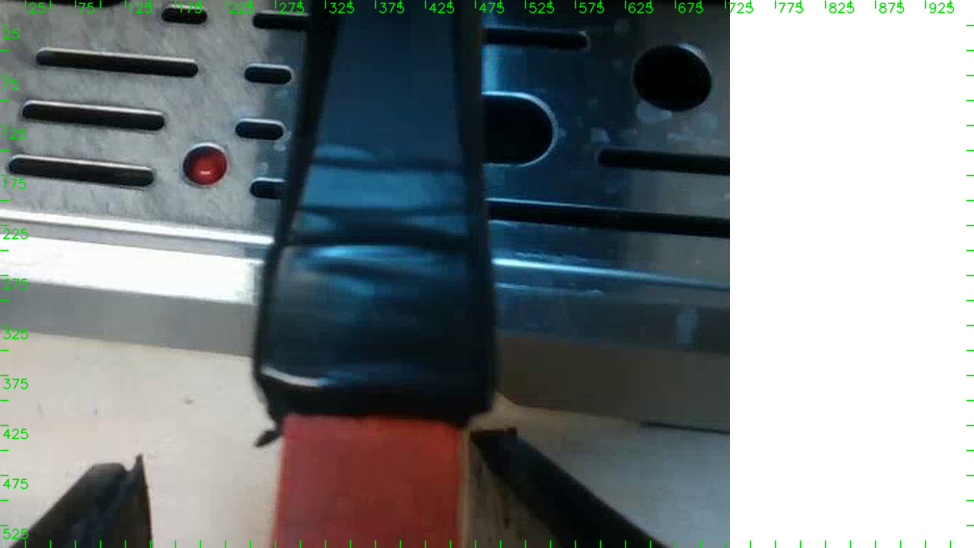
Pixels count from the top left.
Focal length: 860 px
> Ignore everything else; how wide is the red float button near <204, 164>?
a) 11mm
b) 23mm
a
